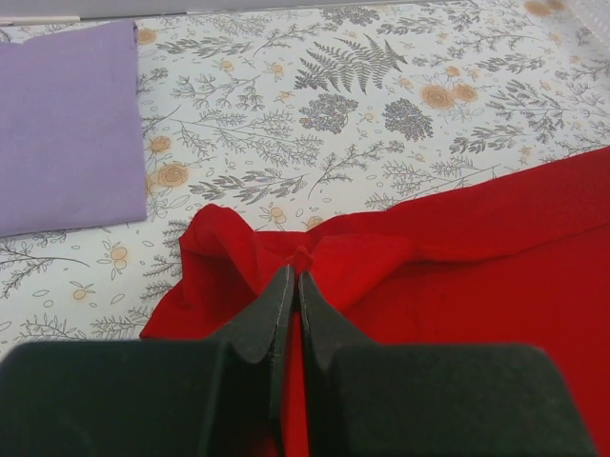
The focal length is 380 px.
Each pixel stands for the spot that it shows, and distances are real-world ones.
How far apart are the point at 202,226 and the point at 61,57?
0.244 m

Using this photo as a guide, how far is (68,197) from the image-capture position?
0.306 metres

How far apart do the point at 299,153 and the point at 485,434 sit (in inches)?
14.31

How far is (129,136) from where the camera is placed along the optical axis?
1.096 ft

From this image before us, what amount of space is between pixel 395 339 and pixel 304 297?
0.214 meters

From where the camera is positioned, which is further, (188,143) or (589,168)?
(589,168)

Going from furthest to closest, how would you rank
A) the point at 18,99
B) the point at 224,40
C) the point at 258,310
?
the point at 224,40, the point at 18,99, the point at 258,310

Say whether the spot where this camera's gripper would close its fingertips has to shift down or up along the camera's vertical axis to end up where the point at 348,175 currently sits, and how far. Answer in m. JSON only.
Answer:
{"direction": "up", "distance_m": 0.074}

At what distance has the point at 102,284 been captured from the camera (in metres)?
0.296

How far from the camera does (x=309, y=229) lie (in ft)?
1.109

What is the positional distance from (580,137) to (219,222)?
442mm

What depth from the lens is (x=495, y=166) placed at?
1.324ft

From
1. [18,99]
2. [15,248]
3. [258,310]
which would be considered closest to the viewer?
[258,310]

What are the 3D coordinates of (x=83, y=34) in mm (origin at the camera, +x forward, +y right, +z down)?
(381, -221, -203)

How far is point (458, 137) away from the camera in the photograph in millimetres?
417

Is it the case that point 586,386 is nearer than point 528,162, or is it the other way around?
point 586,386

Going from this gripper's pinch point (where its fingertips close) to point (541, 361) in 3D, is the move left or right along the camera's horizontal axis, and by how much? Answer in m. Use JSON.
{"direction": "right", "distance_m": 0.023}

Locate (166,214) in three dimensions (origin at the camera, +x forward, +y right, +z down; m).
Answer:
(0.330, -0.116, -0.015)

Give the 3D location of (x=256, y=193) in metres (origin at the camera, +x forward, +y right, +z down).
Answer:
(0.351, -0.038, -0.036)

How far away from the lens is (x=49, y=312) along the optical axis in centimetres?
28.1

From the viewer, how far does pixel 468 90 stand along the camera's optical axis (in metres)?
0.456

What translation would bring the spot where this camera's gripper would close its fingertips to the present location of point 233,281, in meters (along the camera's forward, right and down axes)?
(0.145, -0.049, 0.021)

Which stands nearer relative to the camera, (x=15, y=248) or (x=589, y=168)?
(x=15, y=248)

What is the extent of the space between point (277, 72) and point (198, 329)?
304 mm

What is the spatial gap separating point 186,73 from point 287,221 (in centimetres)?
21.3

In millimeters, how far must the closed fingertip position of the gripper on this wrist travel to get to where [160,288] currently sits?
188

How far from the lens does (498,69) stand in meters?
0.484
